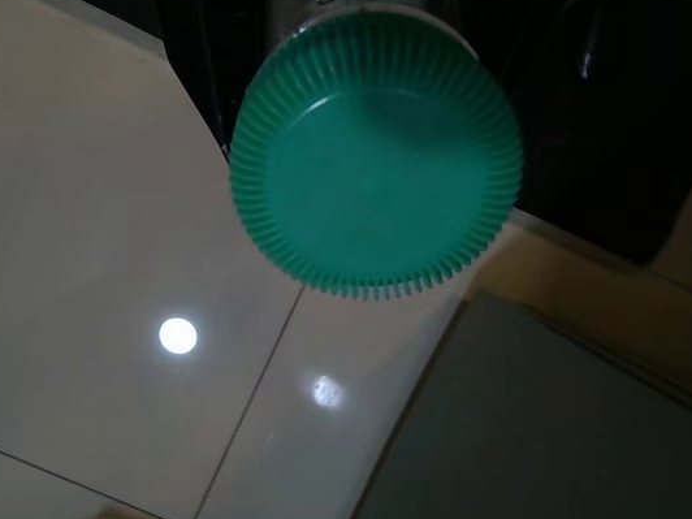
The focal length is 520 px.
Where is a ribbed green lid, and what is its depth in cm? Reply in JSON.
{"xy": [376, 152], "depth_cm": 6.4}
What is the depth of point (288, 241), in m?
0.07
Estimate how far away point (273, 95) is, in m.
0.06
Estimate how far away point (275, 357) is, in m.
0.64
